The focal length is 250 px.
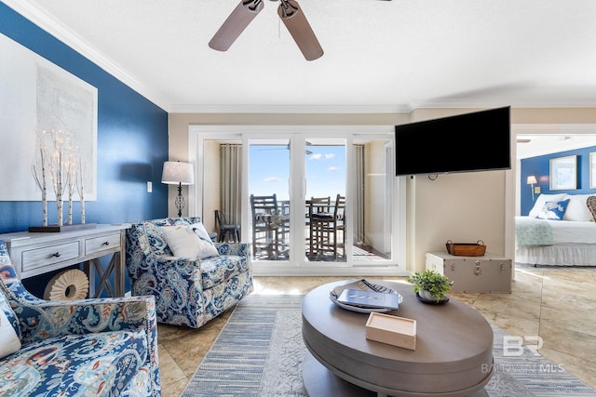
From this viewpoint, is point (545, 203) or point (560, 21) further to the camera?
point (545, 203)

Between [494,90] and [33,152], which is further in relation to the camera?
[494,90]

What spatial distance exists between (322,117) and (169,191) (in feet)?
7.49

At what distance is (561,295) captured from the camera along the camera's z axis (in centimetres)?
274

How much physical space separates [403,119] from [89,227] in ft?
11.6

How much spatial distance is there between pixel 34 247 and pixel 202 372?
1.14m

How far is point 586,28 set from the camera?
71.9 inches

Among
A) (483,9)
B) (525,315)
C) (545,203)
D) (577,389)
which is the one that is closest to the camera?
(577,389)

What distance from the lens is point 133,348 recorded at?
102 centimetres

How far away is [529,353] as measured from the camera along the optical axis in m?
1.71

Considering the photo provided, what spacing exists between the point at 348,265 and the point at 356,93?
2239 millimetres

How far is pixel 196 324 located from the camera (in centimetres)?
191

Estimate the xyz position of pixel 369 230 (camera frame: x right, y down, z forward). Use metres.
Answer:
(1.04, 0.46, 3.67)

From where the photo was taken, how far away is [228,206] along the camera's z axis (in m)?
3.75

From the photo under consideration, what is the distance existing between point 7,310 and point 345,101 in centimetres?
330

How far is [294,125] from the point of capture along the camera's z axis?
134 inches

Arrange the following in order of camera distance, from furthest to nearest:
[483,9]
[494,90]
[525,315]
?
[494,90] > [525,315] > [483,9]

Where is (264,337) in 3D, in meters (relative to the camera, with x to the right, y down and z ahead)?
(-0.25, 1.05, 1.89)

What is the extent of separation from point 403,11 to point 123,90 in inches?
102

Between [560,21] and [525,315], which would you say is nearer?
[560,21]

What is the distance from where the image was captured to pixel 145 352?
3.60ft

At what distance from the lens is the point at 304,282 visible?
3.19 metres

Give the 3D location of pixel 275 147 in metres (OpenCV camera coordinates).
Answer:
(-0.32, -0.71, 3.51)
